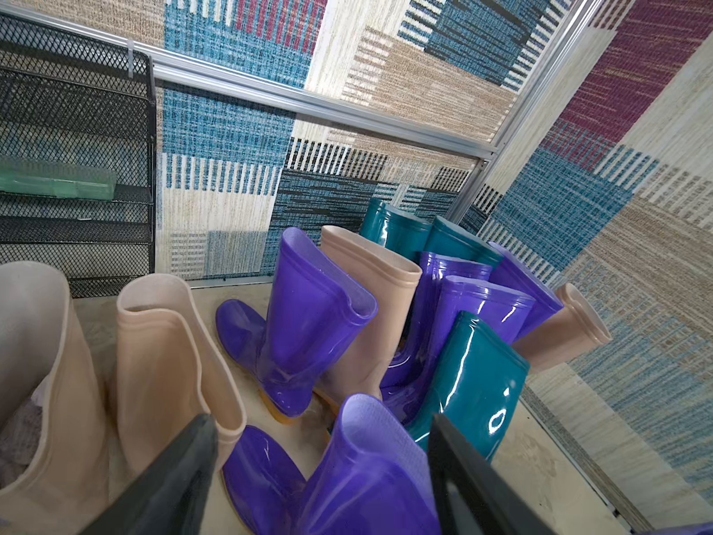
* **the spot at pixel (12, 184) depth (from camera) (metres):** 0.260
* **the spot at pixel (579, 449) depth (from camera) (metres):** 0.737
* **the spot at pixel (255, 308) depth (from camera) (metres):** 0.615
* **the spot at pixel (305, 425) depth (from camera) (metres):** 0.488
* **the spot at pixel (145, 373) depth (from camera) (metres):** 0.251
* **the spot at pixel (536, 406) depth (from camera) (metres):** 0.808
